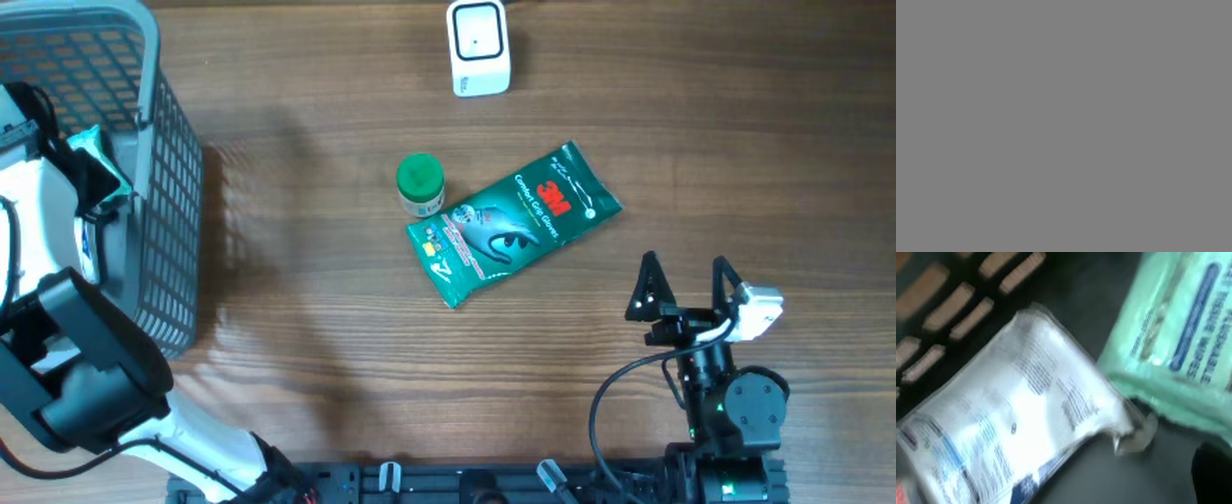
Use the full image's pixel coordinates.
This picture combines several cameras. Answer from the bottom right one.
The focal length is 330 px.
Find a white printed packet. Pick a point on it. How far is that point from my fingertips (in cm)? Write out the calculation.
Where the fingertips would meet: pixel (1024, 460), depth ≈ 9.5 cm
White printed packet: pixel (1017, 415), depth ≈ 14.8 cm
Ahead = object depth − fingertip depth = 14.8 − 9.5 = 5.3 cm
Right of the fingertips ≈ -0.3 cm
Down from the fingertips ≈ -0.2 cm
Distance = √(ahead² + right² + down²) = √(5.3² + (-0.3)² + (-0.2)²) = 5.3 cm
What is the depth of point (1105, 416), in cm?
14.1
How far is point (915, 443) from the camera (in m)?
0.16
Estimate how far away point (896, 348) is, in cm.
15.3
